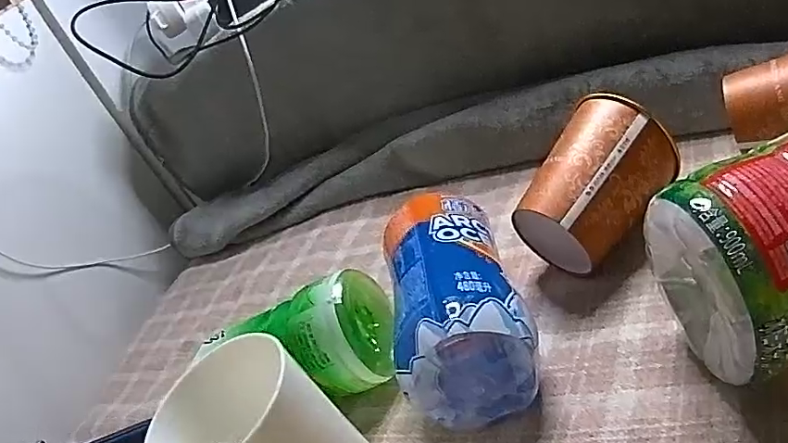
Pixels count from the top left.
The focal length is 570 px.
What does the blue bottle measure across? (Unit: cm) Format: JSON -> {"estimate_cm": 5.7}
